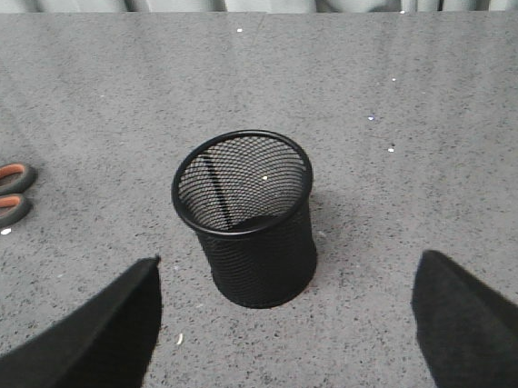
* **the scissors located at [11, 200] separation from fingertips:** 382 millimetres
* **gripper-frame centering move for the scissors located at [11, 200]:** left by 248 millimetres, then down by 100 millimetres
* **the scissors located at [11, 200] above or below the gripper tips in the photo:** above
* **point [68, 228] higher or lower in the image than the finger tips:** higher
